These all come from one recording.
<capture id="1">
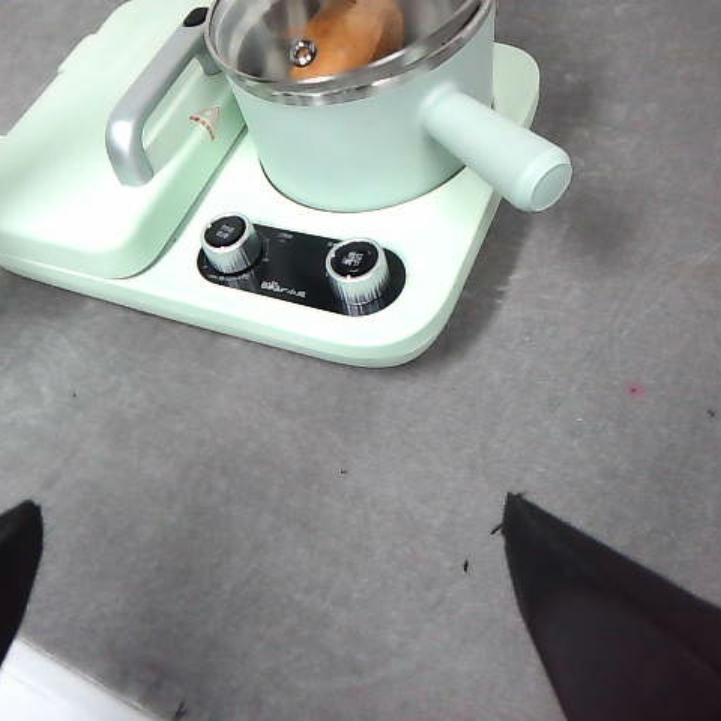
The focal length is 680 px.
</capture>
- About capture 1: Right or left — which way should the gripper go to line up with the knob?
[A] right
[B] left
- B
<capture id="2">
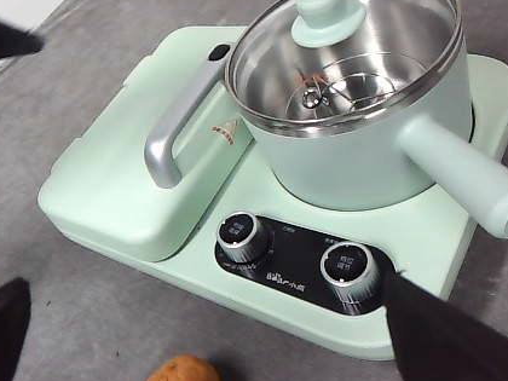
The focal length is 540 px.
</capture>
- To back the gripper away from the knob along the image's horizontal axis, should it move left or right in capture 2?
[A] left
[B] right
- A
